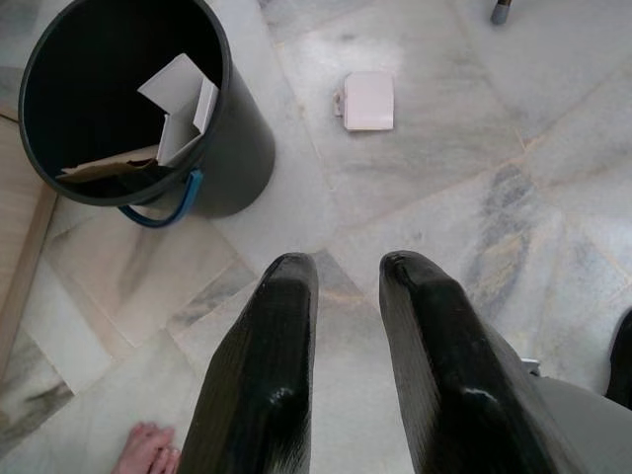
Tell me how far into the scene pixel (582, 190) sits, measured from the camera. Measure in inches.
25.2 inches

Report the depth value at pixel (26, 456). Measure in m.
0.792 meters

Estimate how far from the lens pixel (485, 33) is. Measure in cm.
69.7 centimeters

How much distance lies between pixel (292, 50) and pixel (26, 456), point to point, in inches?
36.8 inches

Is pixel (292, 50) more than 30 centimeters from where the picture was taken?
yes

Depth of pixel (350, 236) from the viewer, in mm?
703 millimeters

